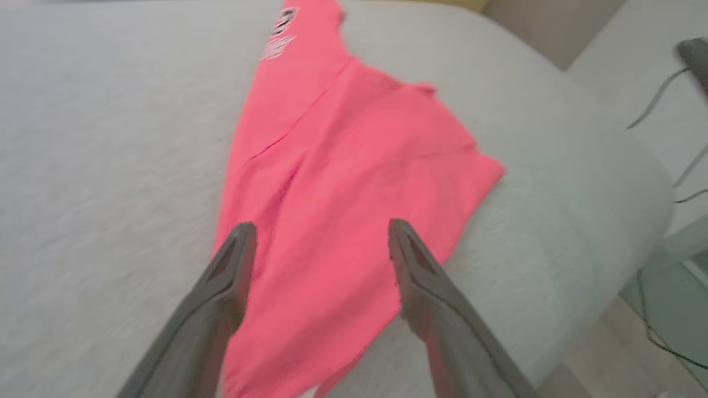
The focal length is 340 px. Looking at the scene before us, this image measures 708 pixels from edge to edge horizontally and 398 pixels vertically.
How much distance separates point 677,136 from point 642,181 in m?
0.677

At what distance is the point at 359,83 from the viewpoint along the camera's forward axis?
0.275m

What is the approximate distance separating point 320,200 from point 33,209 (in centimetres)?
16.2

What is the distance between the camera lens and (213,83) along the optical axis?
27.4 centimetres

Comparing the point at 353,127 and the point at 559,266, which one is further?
the point at 559,266

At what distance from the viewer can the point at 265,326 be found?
0.545 ft

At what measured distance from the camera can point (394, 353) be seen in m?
0.208

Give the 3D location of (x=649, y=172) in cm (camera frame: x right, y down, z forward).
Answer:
(38.1, -3.4, 46.5)

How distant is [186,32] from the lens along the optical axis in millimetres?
311

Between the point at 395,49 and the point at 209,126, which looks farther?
the point at 395,49

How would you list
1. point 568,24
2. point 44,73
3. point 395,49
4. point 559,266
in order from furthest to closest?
1. point 568,24
2. point 395,49
3. point 559,266
4. point 44,73

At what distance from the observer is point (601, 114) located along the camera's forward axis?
1.692 ft

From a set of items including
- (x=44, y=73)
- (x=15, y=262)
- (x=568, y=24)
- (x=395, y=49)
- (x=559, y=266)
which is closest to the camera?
(x=15, y=262)

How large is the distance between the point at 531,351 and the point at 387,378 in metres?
0.121

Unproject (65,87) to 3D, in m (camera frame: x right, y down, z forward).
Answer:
(-0.209, -0.082, 0.225)

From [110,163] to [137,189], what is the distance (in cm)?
2.7

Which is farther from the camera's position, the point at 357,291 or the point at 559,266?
the point at 559,266

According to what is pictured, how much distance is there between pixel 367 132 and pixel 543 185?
20.3cm

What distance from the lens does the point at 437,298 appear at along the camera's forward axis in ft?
0.263

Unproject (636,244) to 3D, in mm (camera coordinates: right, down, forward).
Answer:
(289, 47, 369)

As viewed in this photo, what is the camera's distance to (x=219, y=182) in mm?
220

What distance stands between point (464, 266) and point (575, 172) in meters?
0.219

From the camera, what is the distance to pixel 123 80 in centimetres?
24.6
